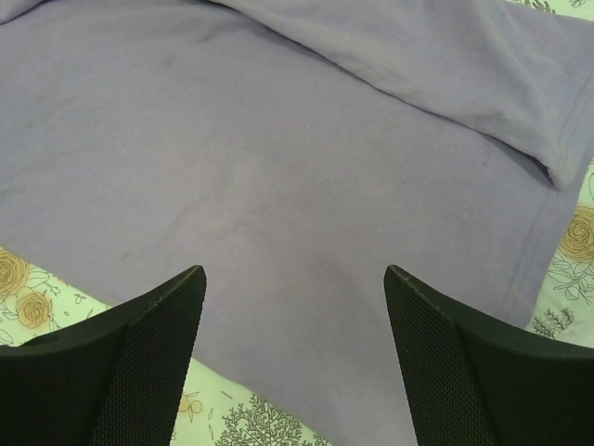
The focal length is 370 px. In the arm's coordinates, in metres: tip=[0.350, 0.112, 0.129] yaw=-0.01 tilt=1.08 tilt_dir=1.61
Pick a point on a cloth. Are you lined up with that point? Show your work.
Cloth: at (506, 70)
Where the gripper would land if lowered vertically: (310, 287)
Gap right in the image ≈ 0.142 m
Gap up in the image ≈ 0.153 m
Image right, in the arm's axes = (cos(yaw), sin(yaw)) = (cos(-0.01), sin(-0.01)) = (1.000, -0.010)
Image up, in the arm's axes = (-sin(yaw), cos(yaw)) = (0.010, 1.000)
Move = gap right * image right + gap up * image up = 0.142 * (1.000, -0.010) + 0.153 * (0.010, 1.000) = (0.144, 0.152) m
New position = tip + move = (0.350, 0.112) + (0.144, 0.152) = (0.494, 0.264) m
Distance to move = sqrt(0.144^2 + 0.152^2) = 0.209 m
Lined up (within 0.02 m)? 0.209 >= 0.02, so no
